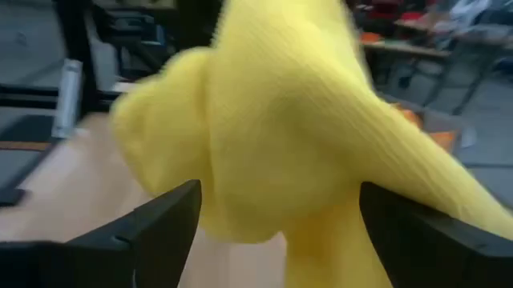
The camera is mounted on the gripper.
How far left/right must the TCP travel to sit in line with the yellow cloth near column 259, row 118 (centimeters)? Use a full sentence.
In the left-right direction, the yellow cloth is displaced from the claw by 1.0 centimeters left.

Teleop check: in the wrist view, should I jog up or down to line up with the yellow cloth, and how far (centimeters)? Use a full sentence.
The TCP, moving up or down in the tool frame to center on the yellow cloth, needs to go 3.1 centimeters up.

